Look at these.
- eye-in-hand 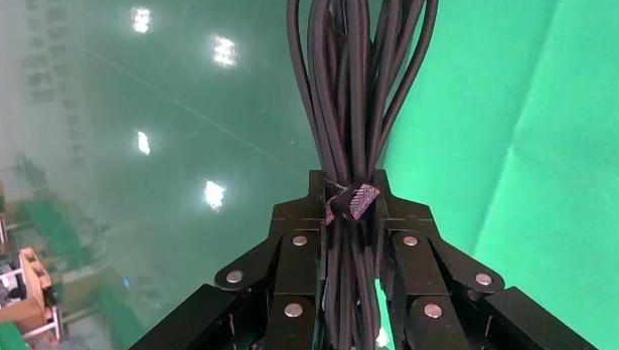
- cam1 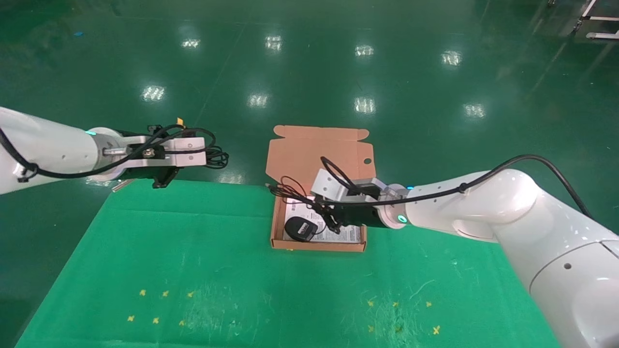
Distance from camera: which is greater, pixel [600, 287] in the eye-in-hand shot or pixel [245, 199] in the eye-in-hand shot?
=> pixel [245, 199] in the eye-in-hand shot
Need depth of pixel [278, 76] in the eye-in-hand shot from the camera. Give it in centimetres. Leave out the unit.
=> 53.0
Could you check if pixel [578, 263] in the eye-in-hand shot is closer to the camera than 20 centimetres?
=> Nope
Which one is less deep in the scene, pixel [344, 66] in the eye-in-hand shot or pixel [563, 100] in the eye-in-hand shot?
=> pixel [344, 66] in the eye-in-hand shot
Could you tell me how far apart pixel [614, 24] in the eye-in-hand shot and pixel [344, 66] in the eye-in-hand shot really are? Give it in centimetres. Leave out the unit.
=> 25.9
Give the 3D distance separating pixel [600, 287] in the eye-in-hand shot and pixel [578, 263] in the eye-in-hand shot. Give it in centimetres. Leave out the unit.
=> 2.4
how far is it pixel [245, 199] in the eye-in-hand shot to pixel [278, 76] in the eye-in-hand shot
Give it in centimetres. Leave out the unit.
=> 20.3
